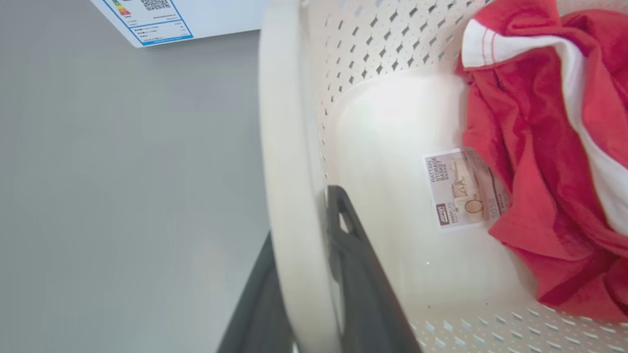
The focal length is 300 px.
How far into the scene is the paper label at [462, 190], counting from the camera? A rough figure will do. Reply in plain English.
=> Along the camera's viewing axis, the paper label at [462, 190] is 22 cm out.
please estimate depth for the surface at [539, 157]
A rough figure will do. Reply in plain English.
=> In this image, the depth of the surface at [539, 157] is roughly 18 cm.
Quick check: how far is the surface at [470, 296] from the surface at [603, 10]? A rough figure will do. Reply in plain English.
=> Measured point to point, the surface at [470, 296] and the surface at [603, 10] are 21 cm apart.
